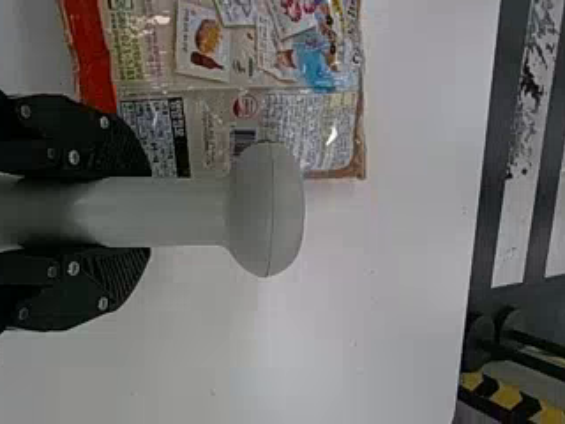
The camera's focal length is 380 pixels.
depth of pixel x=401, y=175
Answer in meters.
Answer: 0.411 m
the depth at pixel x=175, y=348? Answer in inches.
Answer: 11.1 in
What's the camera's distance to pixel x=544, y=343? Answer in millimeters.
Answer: 2199 mm
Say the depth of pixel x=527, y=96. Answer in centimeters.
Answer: 215.6 cm
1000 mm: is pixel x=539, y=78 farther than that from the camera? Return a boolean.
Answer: true
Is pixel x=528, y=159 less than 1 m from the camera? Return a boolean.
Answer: false
